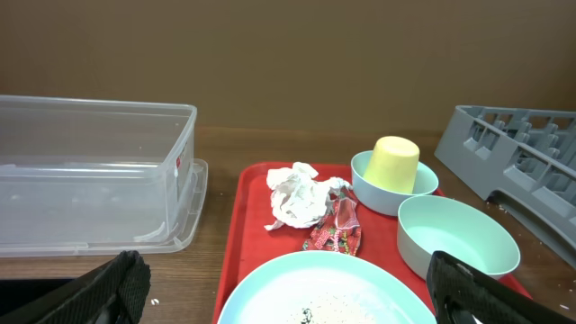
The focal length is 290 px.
Which is farther away in this picture, the point at x=443, y=103 or the point at x=205, y=227?
point at x=443, y=103
Give me the range from the camera to the point at x=285, y=112. I need it in metres.
0.589
Next, the distance between the point at x=205, y=227 and the point at x=387, y=141. I need it in metres.
0.264
Estimate the depth separation of the point at x=446, y=73 relative to the point at x=119, y=124. I need it in metres.
0.180
Tell which is farther away: the point at x=485, y=269 or the point at x=387, y=141.
point at x=387, y=141
what is distance between the point at x=119, y=124 and the point at x=485, y=269
I need it in metres.
0.491
